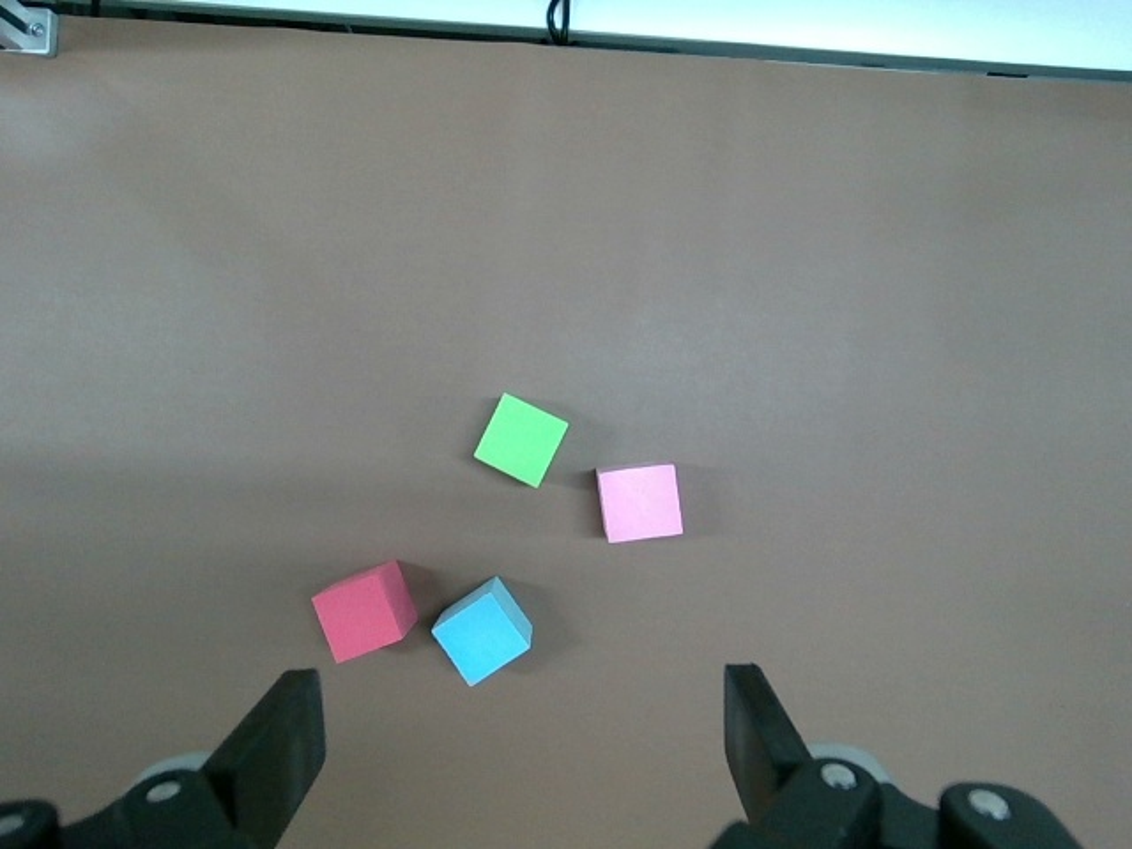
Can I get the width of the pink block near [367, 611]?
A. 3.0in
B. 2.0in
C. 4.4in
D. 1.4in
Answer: A
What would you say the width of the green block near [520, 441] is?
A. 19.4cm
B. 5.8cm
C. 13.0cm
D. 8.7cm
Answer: B
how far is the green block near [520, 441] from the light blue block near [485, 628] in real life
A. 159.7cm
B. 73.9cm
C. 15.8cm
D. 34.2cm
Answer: C
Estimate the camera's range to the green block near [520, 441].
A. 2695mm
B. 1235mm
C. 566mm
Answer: C
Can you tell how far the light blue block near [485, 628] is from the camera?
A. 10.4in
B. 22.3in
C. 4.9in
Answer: B
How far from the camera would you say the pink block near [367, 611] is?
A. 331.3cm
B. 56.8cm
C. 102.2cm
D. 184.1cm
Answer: B
